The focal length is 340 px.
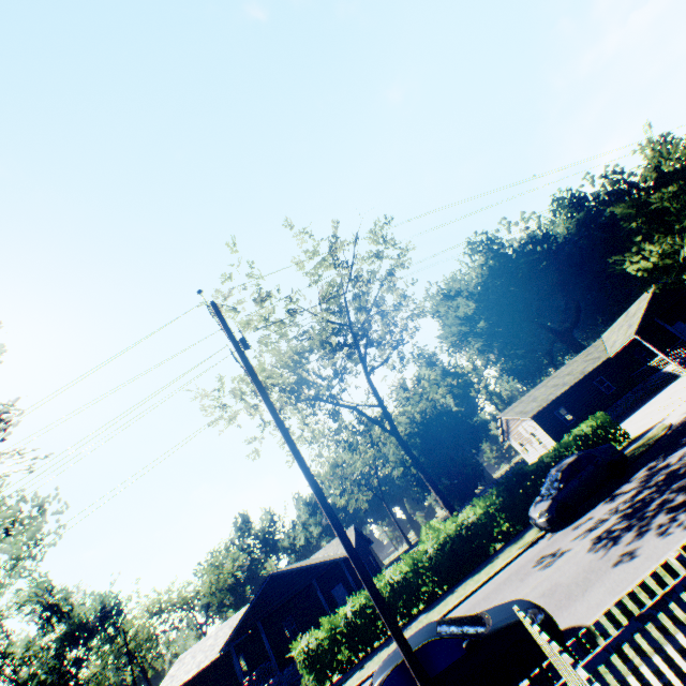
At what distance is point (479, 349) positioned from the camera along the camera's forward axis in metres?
58.0

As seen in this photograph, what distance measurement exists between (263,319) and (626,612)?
2183 centimetres

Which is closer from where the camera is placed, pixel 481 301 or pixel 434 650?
pixel 434 650

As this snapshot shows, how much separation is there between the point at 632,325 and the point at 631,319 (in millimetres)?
1593

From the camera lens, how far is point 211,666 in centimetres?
2931

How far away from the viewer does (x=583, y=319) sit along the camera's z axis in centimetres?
6431

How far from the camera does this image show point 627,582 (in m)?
7.43

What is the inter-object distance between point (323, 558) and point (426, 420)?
33333mm

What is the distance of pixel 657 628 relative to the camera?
4.16 m

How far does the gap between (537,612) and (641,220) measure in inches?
416

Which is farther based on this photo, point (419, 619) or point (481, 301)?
point (481, 301)

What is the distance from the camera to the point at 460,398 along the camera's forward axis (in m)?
75.3

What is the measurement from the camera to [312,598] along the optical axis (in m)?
30.0

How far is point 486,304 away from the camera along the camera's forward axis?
5931cm

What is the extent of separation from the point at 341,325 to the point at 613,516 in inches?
681

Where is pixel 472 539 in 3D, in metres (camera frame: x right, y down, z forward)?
(6.95, 10.58, 18.45)

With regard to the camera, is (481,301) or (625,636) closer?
(625,636)

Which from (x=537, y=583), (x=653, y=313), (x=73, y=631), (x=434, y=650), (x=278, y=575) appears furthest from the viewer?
(x=73, y=631)

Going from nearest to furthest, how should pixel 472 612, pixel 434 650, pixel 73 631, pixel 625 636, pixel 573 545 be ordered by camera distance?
pixel 625 636
pixel 434 650
pixel 573 545
pixel 472 612
pixel 73 631

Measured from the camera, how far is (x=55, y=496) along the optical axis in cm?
1959

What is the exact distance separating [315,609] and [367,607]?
15037mm

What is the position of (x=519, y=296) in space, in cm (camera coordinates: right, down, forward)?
(2890, -764, 5622)

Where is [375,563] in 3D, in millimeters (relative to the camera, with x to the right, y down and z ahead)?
(3565, 24022, 37406)
